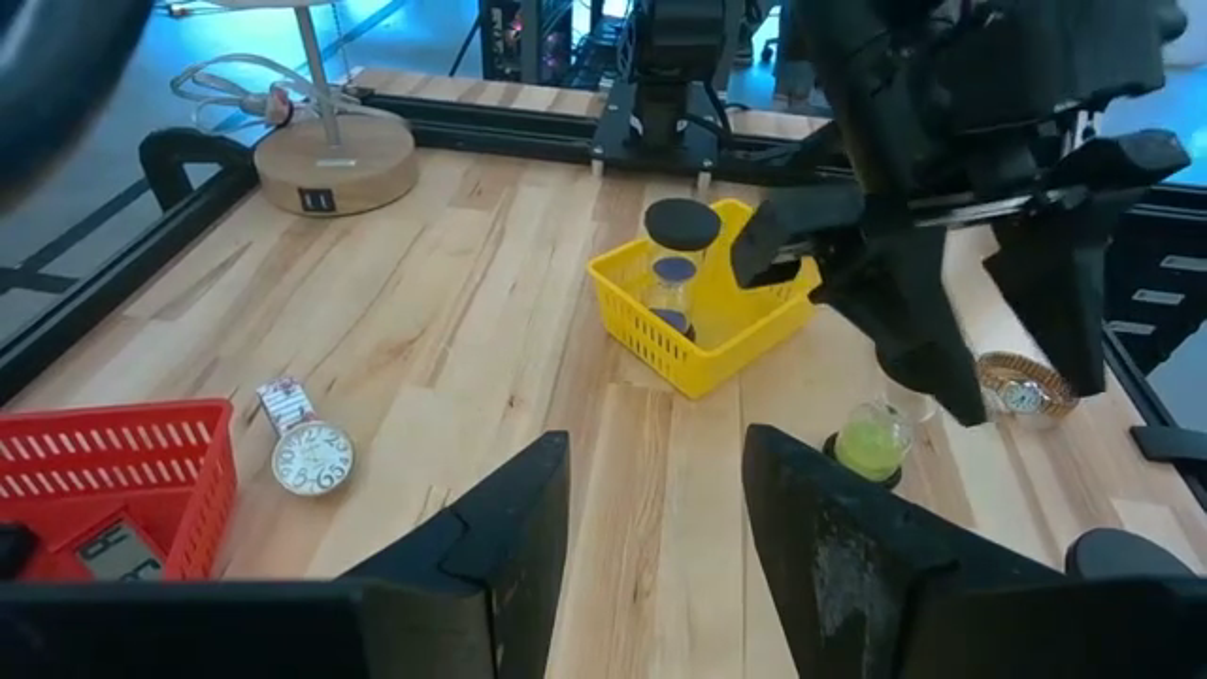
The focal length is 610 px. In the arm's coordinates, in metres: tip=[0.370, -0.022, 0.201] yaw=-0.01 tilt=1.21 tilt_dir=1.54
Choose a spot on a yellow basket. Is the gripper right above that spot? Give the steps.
Yellow basket: at (736, 314)
Where the gripper would land: below the image
Gap right in the image ~ 0.098 m
Gap up in the image ~ 0.299 m
Image right, in the arm's axes = (cos(yaw), sin(yaw)) = (cos(-0.01), sin(-0.01)) = (1.000, -0.010)
Image up, in the arm's axes = (-sin(yaw), cos(yaw)) = (0.010, 1.000)
Move = gap right * image right + gap up * image up = 0.098 * (1.000, -0.010) + 0.299 * (0.010, 1.000) = (0.101, 0.298) m
Target = tip + move = (0.370, -0.022) + (0.101, 0.298) = (0.471, 0.276) m
Distance to move = sqrt(0.101**2 + 0.298**2) = 0.315 m
Lined up (within 0.02 m)? 0.315 >= 0.02, so no
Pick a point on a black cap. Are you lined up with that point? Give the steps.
Black cap: at (681, 219)
Where the gripper would land: below the image
Gap right in the image ~ 0.040 m
Gap up in the image ~ 0.260 m
Image right, in the arm's axes = (cos(yaw), sin(yaw)) = (cos(-0.01), sin(-0.01)) = (1.000, -0.010)
Image up, in the arm's axes = (-sin(yaw), cos(yaw)) = (0.010, 1.000)
Move = gap right * image right + gap up * image up = 0.040 * (1.000, -0.010) + 0.260 * (0.010, 1.000) = (0.043, 0.260) m
Target = tip + move = (0.370, -0.022) + (0.043, 0.260) = (0.413, 0.238) m
Distance to move = sqrt(0.043**2 + 0.260**2) = 0.264 m
Lined up (within 0.02 m)? 0.264 >= 0.02, so no
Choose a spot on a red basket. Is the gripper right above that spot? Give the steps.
Red basket: at (132, 463)
Where the gripper would land: below the image
Gap right in the image ~ -0.249 m
Gap up in the image ~ 0.130 m
Image right, in the arm's axes = (cos(yaw), sin(yaw)) = (cos(-0.01), sin(-0.01)) = (1.000, -0.010)
Image up, in the arm's axes = (-sin(yaw), cos(yaw)) = (0.010, 1.000)
Move = gap right * image right + gap up * image up = -0.249 * (1.000, -0.010) + 0.130 * (0.010, 1.000) = (-0.248, 0.132) m
Target = tip + move = (0.370, -0.022) + (-0.248, 0.132) = (0.122, 0.110) m
Distance to move = sqrt((-0.248)**2 + 0.132**2) = 0.281 m
Lined up (within 0.02 m)? 0.281 >= 0.02, so no
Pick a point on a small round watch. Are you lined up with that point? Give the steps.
Small round watch: at (1028, 393)
Where the gripper would land: below the image
Gap right in the image ~ 0.276 m
Gap up in the image ~ 0.211 m
Image right, in the arm's axes = (cos(yaw), sin(yaw)) = (cos(-0.01), sin(-0.01)) = (1.000, -0.010)
Image up, in the arm's axes = (-sin(yaw), cos(yaw)) = (0.010, 1.000)
Move = gap right * image right + gap up * image up = 0.276 * (1.000, -0.010) + 0.211 * (0.010, 1.000) = (0.278, 0.208) m
Target = tip + move = (0.370, -0.022) + (0.278, 0.208) = (0.648, 0.186) m
Distance to move = sqrt(0.278**2 + 0.208**2) = 0.347 m
Lined up (within 0.02 m)? 0.347 >= 0.02, so no
